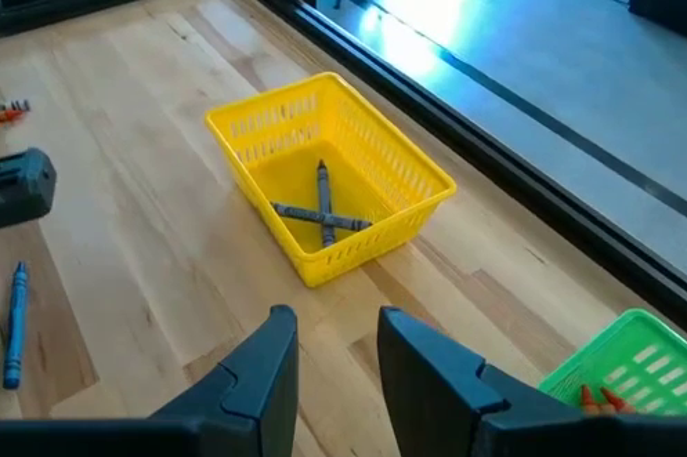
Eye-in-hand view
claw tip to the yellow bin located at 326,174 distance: 0.261 m
